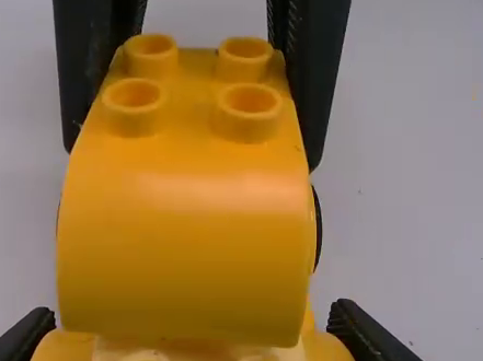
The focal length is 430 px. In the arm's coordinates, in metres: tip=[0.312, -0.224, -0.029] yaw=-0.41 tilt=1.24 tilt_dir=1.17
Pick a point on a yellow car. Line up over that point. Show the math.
Yellow car: pixel (185, 263)
Where the gripper would land: (185, 329)
Error right in the image: about 0.000 m
Error up in the image: about -0.011 m (measured in the arm's xy plane; from this camera angle, the point appears above the landing spot)
Image right, in the arm's axes = (cos(yaw), sin(yaw)) = (cos(-0.41), sin(-0.41)) = (0.917, -0.399)
Image up, in the arm's axes = (-sin(yaw), cos(yaw)) = (0.399, 0.917)
Move = error right * image right + error up * image up = 0.000 * (0.917, -0.399) + (-0.011) * (0.399, 0.917) = (-0.004, -0.010) m
New position = tip + move = (0.312, -0.224) + (-0.004, -0.010) = (0.308, -0.234) m
Distance to move = sqrt((-0.004)^2 + (-0.010)^2) = 0.011 m
Lined up before moving (within 0.02 m)? 0.011 < 0.02, so yes
